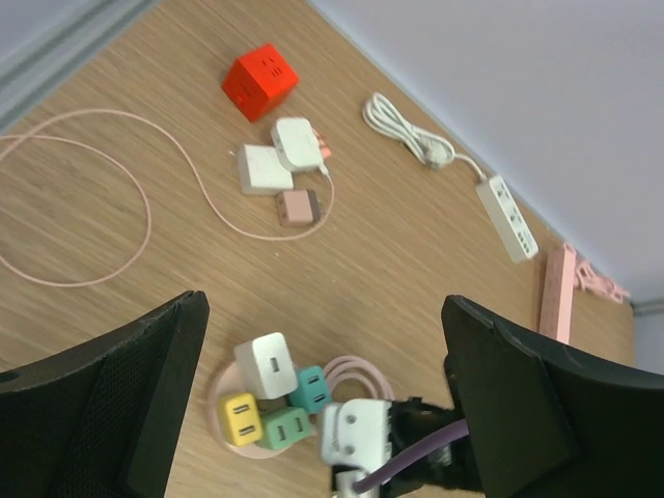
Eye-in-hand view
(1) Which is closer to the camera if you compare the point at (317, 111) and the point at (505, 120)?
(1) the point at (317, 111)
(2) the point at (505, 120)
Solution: 1
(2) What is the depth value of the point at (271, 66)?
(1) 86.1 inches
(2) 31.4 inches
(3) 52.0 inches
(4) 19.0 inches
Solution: 4
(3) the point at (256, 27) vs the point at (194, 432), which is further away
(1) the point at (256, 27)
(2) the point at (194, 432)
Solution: 1
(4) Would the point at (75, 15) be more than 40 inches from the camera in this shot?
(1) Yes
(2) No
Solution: 2
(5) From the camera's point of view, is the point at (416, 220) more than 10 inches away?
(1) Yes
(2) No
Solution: 1
